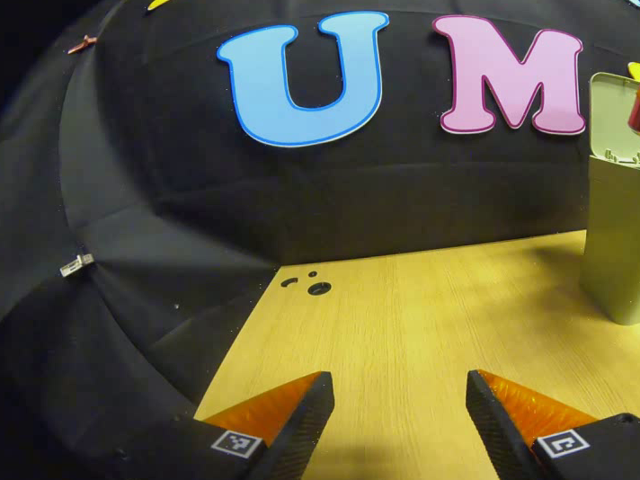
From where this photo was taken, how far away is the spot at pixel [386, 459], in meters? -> 0.220 meters
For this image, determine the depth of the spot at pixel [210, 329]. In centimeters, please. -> 74.5 centimeters
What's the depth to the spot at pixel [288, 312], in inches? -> 22.3 inches
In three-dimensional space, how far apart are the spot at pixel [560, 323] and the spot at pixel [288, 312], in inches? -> 20.0 inches
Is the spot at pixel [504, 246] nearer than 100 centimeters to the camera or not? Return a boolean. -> true
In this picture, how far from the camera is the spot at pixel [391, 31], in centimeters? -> 41.1 centimeters
